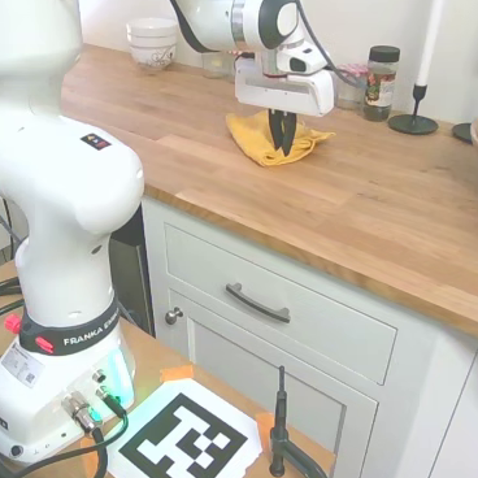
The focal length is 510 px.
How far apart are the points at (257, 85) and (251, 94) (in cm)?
2.4
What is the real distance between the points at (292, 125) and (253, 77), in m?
0.115
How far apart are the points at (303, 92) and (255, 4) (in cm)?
19.2
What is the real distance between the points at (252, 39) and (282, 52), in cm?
10.4
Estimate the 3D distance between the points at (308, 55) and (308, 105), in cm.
8.5
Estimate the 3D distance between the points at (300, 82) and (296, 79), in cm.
1.0
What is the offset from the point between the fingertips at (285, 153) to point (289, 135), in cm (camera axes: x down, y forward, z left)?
-3.0, -3.4, -0.2
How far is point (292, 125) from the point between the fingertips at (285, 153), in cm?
6.4
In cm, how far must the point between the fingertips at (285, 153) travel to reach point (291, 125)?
6.5
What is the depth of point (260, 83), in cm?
93.6
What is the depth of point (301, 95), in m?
0.884
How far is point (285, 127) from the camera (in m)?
0.952
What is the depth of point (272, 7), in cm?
74.1
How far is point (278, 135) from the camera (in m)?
0.971
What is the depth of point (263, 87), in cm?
93.3
